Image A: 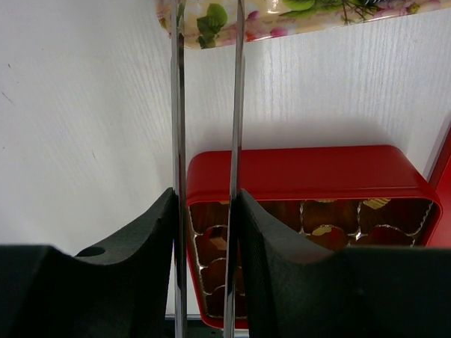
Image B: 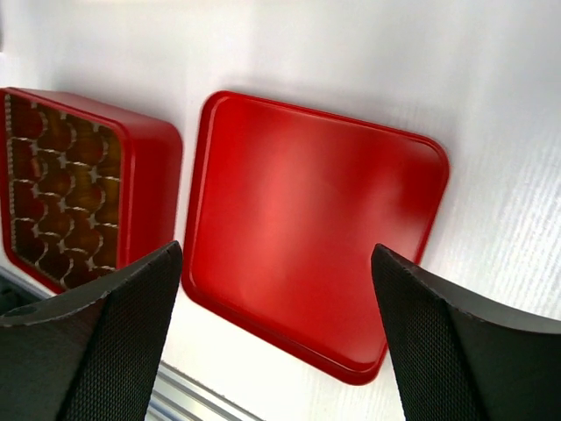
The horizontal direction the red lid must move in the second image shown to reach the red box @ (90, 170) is left.
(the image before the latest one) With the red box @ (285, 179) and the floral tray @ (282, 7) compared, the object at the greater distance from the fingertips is the floral tray.
